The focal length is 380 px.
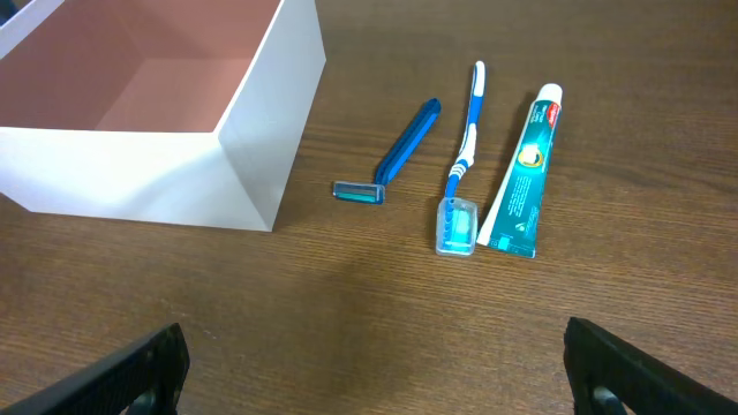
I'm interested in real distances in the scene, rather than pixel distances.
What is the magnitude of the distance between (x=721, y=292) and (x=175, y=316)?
1.030 ft

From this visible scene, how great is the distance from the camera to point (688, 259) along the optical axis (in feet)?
0.714

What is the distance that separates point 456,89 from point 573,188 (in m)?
0.128

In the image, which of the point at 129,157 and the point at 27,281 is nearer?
the point at 129,157

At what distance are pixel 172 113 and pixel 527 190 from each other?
0.989 ft

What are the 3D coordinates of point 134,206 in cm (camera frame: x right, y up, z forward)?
(-15.7, -0.1, 25.2)

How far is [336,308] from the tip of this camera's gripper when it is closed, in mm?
129

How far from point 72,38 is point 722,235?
0.485 m

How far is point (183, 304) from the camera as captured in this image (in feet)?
0.754

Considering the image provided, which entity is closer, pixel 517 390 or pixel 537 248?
pixel 517 390

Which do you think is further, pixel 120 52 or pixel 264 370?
pixel 120 52

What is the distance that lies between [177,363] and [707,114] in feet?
1.222

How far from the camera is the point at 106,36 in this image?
0.332 metres

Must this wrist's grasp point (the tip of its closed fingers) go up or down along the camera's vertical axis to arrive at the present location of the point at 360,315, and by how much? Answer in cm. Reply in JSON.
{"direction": "down", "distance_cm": 2.8}

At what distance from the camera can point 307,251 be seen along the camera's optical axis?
0.798ft

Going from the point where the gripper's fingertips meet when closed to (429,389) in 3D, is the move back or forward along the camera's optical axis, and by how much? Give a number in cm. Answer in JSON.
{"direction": "forward", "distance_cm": 9.7}

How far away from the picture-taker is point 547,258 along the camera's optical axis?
22.6cm

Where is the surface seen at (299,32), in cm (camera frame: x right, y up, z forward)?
(-5.0, 12.9, 27.8)

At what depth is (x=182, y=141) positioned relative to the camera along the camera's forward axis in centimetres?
18.4

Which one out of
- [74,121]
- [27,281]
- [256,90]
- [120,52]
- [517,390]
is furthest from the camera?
[120,52]

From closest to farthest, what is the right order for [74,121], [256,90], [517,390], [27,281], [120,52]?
[517,390]
[256,90]
[27,281]
[74,121]
[120,52]

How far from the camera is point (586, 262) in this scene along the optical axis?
22.2 cm

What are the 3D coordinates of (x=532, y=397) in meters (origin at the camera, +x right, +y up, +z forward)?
(0.083, -0.095, 0.185)

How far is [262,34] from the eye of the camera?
1.118ft

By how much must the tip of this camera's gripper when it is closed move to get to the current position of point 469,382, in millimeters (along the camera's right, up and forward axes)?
(54, -56, 97)

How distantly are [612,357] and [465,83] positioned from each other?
0.934 feet

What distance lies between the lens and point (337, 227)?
25.2 cm
